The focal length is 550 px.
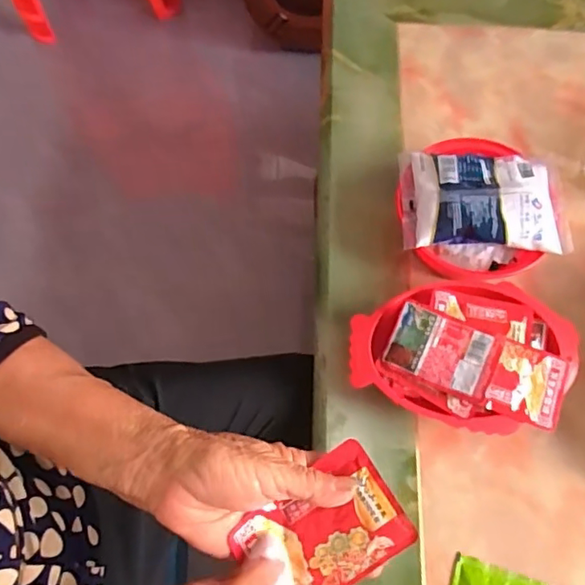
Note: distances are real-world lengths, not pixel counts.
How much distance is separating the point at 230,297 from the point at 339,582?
0.96 m

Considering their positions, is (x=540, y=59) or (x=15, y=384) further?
(x=540, y=59)

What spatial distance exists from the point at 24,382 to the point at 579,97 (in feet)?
2.39

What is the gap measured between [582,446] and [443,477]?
14.4 centimetres

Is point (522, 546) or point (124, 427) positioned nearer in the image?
point (124, 427)

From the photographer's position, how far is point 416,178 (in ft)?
1.94

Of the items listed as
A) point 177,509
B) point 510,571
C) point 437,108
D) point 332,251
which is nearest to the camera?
point 177,509

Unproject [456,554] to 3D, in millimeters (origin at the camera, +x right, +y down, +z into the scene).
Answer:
(151, 241, 509)

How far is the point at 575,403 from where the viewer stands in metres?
0.56

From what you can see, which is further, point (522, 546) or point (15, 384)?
point (522, 546)

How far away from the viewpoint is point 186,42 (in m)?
1.53

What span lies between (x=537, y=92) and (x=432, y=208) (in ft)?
0.93

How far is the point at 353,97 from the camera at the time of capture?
2.331 ft

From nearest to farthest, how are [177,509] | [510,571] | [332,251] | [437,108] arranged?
[177,509] → [510,571] → [332,251] → [437,108]

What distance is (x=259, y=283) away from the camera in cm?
125.1

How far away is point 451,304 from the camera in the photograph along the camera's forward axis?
1.808 feet

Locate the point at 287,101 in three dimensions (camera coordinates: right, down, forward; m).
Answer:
(-0.014, -0.496, 1.441)

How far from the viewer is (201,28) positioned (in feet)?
4.86

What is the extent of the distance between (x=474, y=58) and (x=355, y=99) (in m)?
0.18

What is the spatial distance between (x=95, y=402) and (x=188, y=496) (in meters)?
0.08

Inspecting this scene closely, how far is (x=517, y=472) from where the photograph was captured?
539mm

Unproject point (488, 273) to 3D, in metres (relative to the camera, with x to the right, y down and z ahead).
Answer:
(0.203, -0.020, 0.577)

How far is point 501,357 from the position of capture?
0.52 meters
